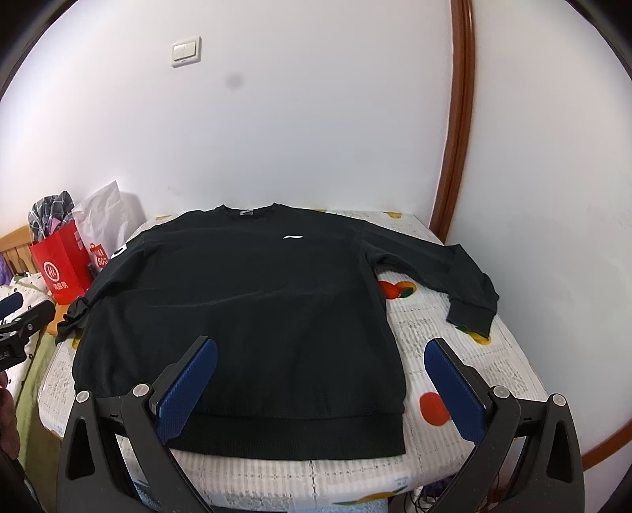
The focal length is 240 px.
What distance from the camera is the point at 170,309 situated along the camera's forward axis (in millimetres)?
351

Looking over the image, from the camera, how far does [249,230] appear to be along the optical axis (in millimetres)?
573

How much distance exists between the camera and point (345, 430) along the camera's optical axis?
22.3 centimetres

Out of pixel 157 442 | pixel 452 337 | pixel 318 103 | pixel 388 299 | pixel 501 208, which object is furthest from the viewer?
pixel 318 103

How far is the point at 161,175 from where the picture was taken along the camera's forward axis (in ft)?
1.97

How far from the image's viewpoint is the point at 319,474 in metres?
0.19

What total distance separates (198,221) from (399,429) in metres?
0.64

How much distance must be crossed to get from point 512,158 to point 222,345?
2.399ft

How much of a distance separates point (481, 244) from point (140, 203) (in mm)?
1074

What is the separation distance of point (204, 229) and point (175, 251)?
0.10 metres

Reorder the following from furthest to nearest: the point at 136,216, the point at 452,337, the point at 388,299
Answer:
1. the point at 136,216
2. the point at 388,299
3. the point at 452,337

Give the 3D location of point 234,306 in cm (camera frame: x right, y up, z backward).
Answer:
(-13.6, -6.2, -36.7)

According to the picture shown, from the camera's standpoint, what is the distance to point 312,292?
0.40 metres

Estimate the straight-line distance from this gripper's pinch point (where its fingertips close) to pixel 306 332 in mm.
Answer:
210

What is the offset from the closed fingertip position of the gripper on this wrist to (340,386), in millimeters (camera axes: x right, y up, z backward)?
(23, -106, -135)

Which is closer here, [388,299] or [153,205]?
[388,299]

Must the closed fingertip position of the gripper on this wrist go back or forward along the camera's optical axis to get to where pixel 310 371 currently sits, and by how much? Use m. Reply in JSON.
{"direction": "forward", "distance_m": 0.153}

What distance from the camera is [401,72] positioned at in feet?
1.68

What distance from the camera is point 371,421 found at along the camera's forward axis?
22.9cm

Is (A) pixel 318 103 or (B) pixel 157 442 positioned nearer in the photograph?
(B) pixel 157 442

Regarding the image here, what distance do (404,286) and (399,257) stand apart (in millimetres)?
55

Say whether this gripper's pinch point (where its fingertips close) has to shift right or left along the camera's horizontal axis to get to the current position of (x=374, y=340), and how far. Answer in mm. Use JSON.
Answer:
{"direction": "right", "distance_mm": 73}

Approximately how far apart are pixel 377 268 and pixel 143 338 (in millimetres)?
452

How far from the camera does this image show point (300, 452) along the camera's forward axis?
20.2cm

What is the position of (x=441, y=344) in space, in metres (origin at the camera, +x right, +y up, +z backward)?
(0.056, -0.036, -0.099)

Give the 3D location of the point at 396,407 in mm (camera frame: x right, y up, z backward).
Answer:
(88, -161, -236)
